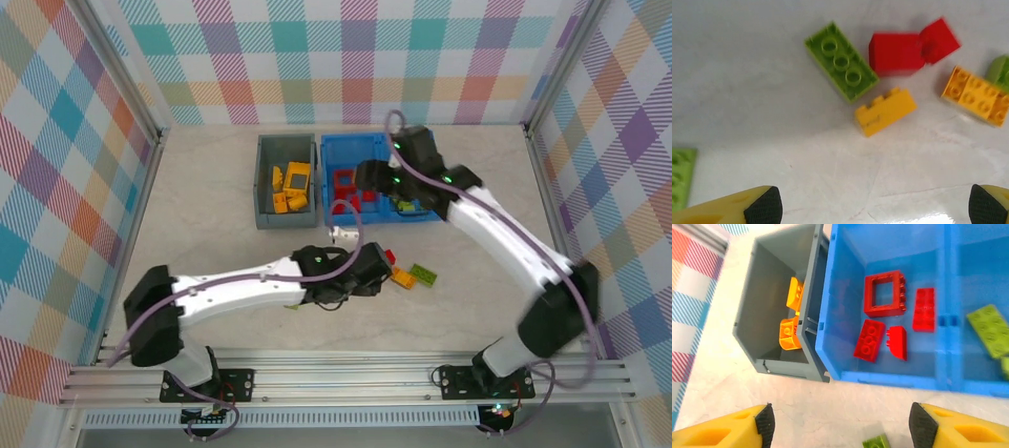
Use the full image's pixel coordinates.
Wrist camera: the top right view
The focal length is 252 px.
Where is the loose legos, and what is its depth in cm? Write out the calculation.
Pixel: (978, 96)
Opposite edges: (948, 80), (1007, 113)
Span in the image = sqrt((1007 - 948)^2 + (113 - 80)^2) = 68 px
Real span: about 6.3 cm
Depth = focal length * real span / span in the image = 252 * 6.3 / 68 = 23.3 cm
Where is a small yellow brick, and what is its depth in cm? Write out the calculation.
Pixel: (884, 112)
Opposite edges: (859, 125), (910, 95)
Span in the image = sqrt((910 - 859)^2 + (125 - 95)^2) = 59 px
Real span: about 4.7 cm
Depth = focal length * real span / span in the image = 252 * 4.7 / 59 = 20.1 cm
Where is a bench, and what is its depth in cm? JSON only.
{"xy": [769, 2], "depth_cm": 22.5}
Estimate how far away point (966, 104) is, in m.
0.223
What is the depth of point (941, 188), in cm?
23.1
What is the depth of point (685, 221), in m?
0.067
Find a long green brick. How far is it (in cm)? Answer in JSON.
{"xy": [841, 71], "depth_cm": 20.9}
